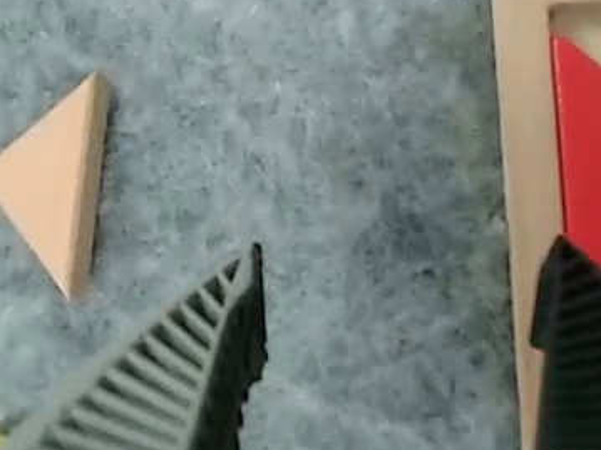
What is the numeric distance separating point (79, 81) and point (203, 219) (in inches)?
1.63

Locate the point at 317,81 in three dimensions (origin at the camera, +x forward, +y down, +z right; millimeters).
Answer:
(154, -30, 3)

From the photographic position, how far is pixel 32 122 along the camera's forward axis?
17.0 centimetres

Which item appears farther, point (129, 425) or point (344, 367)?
point (344, 367)

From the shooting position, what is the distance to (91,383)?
0.096 metres

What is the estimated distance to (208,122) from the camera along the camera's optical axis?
16.0cm

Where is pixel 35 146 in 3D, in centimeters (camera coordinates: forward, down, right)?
(16.8, -1.7, -5.8)

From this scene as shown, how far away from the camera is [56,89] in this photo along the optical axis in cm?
16.9

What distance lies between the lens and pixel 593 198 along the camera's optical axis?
0.444 feet

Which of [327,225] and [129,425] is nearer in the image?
[129,425]

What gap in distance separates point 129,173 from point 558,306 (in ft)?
0.322

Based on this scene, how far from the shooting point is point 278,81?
0.511ft

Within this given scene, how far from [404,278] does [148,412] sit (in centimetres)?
7.6

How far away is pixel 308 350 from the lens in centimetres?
16.2

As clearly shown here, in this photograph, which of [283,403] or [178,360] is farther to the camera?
[283,403]

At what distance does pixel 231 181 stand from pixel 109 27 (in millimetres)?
43

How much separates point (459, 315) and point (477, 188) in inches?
1.04

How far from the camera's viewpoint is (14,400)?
0.180 m

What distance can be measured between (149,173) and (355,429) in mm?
69

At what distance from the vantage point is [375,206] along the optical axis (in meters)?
0.156

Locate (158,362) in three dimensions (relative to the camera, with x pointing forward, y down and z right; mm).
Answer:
(101, 18, -18)
